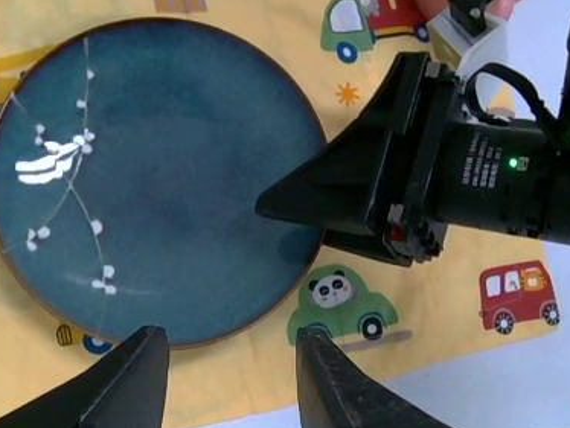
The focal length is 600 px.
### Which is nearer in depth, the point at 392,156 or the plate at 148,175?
The point at 392,156.

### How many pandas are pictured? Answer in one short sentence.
There is one panda pictured.

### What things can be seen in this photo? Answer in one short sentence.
There is a dark teal plate with a white floral design, a yellow cloth with cartoon vehicles, and black robot gripper parts.

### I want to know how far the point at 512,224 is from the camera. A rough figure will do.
Around 31 centimetres.

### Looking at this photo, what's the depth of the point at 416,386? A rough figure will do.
Around 45 centimetres.

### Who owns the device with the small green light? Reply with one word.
Unknown

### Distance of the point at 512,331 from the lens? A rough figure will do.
Around 49 centimetres.

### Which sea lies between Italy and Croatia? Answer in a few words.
The Adriatic Sea

